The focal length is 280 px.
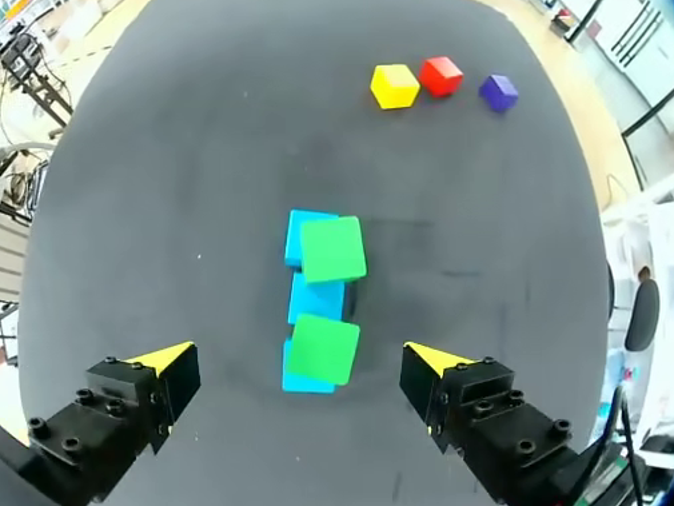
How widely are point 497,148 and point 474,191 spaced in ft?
0.221

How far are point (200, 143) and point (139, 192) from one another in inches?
2.61

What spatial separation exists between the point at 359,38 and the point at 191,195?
0.818 feet

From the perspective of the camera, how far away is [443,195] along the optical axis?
0.216 metres

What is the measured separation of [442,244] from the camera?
20.6 centimetres

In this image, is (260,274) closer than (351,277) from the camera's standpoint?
No

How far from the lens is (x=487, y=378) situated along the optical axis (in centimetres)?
6.6

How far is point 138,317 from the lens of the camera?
0.549ft

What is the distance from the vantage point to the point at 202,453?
152mm

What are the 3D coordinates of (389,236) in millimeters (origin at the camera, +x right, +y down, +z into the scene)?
(38, -11, 202)

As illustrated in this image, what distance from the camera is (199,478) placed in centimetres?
14.6

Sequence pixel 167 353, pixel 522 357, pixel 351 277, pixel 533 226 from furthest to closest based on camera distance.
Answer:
pixel 533 226 > pixel 522 357 > pixel 351 277 > pixel 167 353

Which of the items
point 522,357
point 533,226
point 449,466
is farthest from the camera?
point 533,226

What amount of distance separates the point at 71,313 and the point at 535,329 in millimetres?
409

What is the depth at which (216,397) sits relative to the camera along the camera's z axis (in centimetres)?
16.4

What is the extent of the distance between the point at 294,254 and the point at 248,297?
0.161 ft

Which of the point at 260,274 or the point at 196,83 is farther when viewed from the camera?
the point at 196,83

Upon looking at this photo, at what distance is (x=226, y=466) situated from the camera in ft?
0.499

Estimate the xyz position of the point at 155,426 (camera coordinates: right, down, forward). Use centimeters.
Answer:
(-5.0, 5.0, 5.6)

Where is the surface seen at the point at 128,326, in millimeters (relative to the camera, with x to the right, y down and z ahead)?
(-154, 57, 165)

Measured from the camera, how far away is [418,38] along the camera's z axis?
0.863ft

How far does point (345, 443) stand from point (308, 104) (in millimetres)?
271

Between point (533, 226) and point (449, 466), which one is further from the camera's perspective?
point (533, 226)
